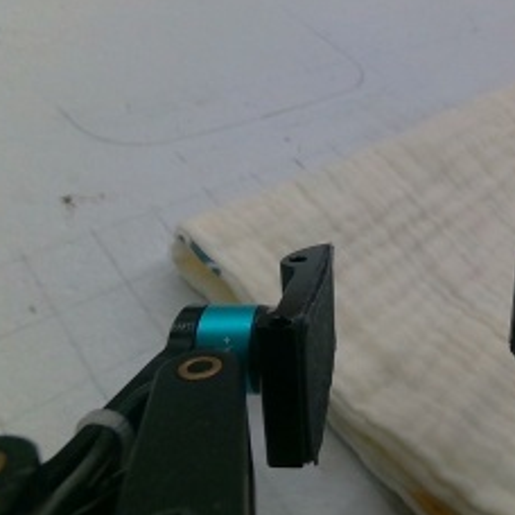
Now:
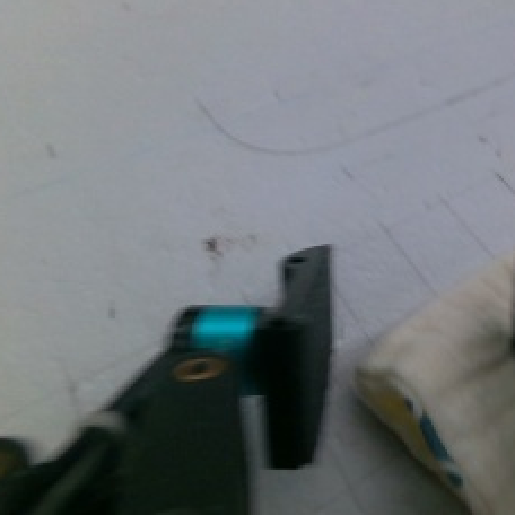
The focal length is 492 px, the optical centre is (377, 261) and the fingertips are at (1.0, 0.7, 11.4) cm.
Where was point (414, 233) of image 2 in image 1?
[229, 193]
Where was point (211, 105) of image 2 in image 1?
[71, 111]
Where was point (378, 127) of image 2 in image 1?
[208, 130]
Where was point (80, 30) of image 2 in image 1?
out of view
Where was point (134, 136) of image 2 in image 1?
[2, 129]
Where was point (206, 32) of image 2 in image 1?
[69, 63]
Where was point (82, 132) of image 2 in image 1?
out of view
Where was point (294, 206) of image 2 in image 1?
[137, 177]
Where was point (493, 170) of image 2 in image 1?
[294, 158]
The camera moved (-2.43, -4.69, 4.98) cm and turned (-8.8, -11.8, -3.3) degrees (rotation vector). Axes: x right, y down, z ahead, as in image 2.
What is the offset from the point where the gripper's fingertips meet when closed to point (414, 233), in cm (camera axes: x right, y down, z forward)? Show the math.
Match in image 1: (229, 193)
Lens distortion: small
Corrected for the turn = (229, 193) rotated by (8.8, 11.8, 3.3) degrees = (338, 112)
Shift in y = 112 - 233 = -121 px
Pixels from centre = 112 - 261 = -149 px
Depth = (focal length * move down - pixels from centre * move ahead) / shift = (492 * (-4.69) - (-149) * 4.98) / (-121) = (-2307.48 - (-742.02)) / (-121) = -1565.46 / (-121) = 12.9 cm
Right of the camera = (x - centre x) * depth / focal length = (414 - 377) * 12.9 / 492 = 1.0 cm
Down from the camera = (y - centre y) * depth / focal length = (233 - 261) * 12.9 / 492 = -0.7 cm
Offset = (right, down, depth) - fingertips = (1.0, -0.7, 12.9) - (1.0, 0.7, 11.4) = (0.0, -1.4, 1.5) cm
Between the fingers? no
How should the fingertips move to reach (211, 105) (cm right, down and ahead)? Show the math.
Match in image 1: (71, 111)
Lens distortion: small
Corrected for the turn = (71, 111) rotated by (8.8, 11.8, 3.3) degrees = (194, 29)
Shift in y = 29 - 105 = -76 px
Pixels from centre = 29 - 261 = -232 px
Depth = (focal length * move down - pixels from centre * move ahead) / shift = (492 * (-4.69) - (-232) * 4.98) / (-76) = (-2307.48 - (-1155.36)) / (-76) = -1152.12 / (-76) = 15.2 cm
Right of the camera = (x - centre x) * depth / focal length = (211 - 377) * 15.2 / 492 = -5.1 cm
Down from the camera = (y - centre y) * depth / focal length = (105 - 261) * 15.2 / 492 = -4.8 cm
Offset = (right, down, depth) - fingertips = (-5.1, -4.8, 15.2) - (1.0, 0.7, 11.4) = (-6.1, -5.5, 3.8) cm
Between the fingers? no
